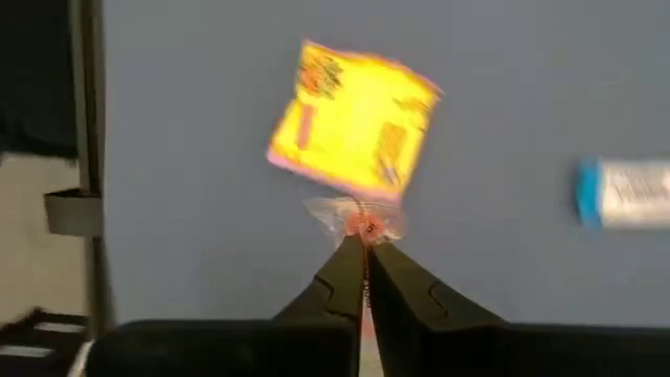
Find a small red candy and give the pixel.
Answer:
(364, 222)

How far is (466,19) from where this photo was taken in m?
0.182

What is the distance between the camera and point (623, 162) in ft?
0.640

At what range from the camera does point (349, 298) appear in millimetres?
64

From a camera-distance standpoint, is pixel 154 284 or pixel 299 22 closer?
pixel 299 22

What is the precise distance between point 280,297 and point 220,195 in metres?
0.073

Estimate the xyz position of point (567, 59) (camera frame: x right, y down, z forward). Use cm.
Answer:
(12.8, -7.3, 18.6)

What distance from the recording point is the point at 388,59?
185mm

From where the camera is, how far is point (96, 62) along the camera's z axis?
7.30 inches

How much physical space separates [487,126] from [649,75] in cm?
9.3

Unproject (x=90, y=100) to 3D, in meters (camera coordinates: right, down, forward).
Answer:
(-0.139, -0.051, 0.188)

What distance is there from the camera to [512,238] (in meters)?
0.203

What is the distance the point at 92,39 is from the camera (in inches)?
7.24

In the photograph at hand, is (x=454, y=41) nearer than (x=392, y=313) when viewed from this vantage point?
No

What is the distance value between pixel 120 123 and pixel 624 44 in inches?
11.20

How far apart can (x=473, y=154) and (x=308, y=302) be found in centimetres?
16.1

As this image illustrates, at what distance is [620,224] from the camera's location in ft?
0.661

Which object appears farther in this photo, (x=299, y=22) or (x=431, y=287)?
(x=299, y=22)
